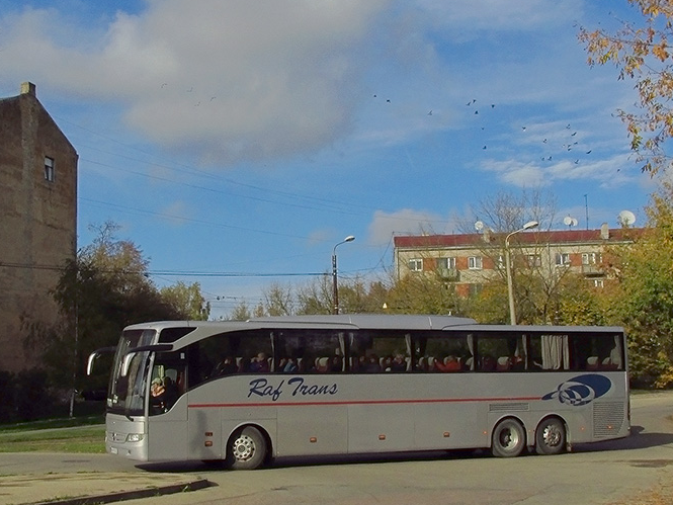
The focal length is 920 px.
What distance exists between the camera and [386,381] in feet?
69.3

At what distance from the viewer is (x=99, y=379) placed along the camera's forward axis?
47.8 meters

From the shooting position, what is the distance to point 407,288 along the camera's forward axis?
198 feet

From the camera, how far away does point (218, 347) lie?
1937cm

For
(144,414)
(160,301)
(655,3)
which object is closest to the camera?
(655,3)

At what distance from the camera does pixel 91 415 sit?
1958 inches

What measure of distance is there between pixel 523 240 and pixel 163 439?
42.5 metres

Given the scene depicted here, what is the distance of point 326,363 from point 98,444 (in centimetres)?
1001

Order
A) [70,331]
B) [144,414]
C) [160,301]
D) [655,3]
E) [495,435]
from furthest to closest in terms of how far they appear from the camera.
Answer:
[160,301], [70,331], [495,435], [144,414], [655,3]

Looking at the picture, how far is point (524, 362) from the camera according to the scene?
22.9 m

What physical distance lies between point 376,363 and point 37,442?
1555cm

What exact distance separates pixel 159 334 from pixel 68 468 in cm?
356

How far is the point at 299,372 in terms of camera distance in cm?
2019

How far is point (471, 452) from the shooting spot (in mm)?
24009

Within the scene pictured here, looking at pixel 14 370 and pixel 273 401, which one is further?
pixel 14 370

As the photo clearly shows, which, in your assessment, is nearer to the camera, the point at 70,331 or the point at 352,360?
the point at 352,360

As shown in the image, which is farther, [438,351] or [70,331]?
[70,331]

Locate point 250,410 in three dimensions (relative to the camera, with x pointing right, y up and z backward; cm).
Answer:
(-183, -335, -1955)

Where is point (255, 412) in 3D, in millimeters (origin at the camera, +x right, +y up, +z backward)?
(-1722, -3402, -19582)

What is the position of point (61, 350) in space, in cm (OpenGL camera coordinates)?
(-1431, -510, -4786)

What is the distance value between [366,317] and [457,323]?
8.00 ft

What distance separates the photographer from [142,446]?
18425mm

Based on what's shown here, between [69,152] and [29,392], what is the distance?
15.6 metres
